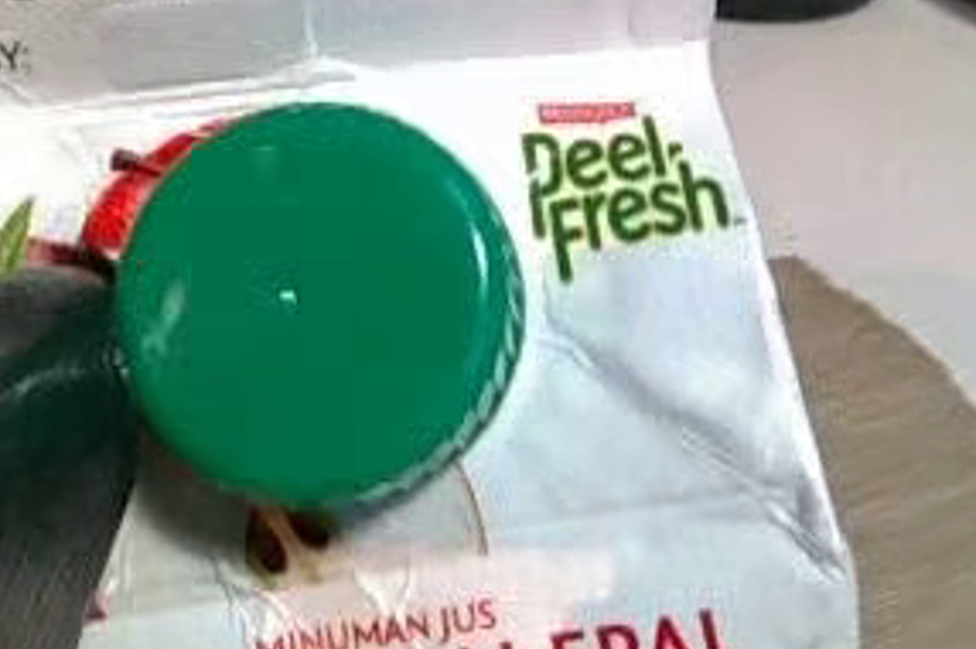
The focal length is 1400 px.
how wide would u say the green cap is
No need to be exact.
0.03 m
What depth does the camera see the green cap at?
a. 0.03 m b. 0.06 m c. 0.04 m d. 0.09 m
d
